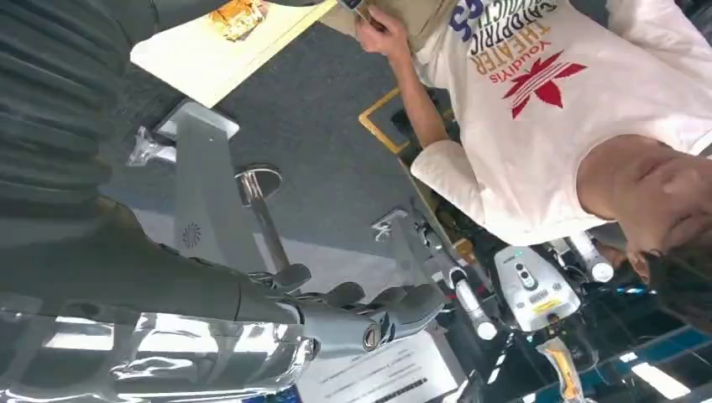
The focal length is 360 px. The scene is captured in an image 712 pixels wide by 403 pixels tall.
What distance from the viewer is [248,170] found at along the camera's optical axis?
6.355 feet

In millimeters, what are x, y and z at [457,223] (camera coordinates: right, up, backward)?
(582, -111, -2101)

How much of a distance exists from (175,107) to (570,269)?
188.3cm

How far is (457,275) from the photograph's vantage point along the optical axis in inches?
71.93

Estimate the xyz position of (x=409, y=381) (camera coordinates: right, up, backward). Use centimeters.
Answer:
(96.8, -323.9, -661.1)

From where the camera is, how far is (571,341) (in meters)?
1.662

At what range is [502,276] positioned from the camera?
5.622 ft

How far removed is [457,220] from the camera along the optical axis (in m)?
2.096

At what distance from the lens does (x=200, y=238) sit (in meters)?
1.269

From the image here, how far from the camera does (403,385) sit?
6.616 metres

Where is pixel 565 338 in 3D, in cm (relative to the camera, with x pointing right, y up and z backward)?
(96.3, -61.9, -165.9)

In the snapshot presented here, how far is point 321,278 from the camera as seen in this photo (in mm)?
4198

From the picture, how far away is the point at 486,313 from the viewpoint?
178.1 cm
